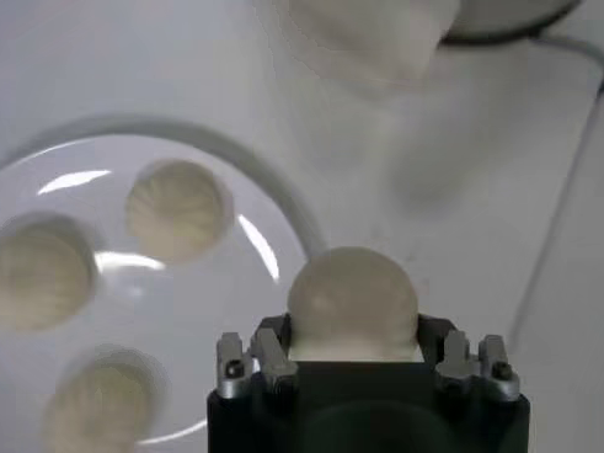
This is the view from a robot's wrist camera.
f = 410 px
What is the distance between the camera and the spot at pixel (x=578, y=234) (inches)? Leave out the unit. 17.9
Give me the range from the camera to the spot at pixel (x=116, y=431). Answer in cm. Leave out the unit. 37.6
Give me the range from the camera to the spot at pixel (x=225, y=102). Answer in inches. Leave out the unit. 15.4
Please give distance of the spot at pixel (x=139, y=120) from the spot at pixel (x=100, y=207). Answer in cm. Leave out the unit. 8.5
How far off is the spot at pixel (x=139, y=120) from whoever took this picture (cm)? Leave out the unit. 37.9
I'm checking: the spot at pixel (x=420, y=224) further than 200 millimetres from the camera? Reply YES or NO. YES
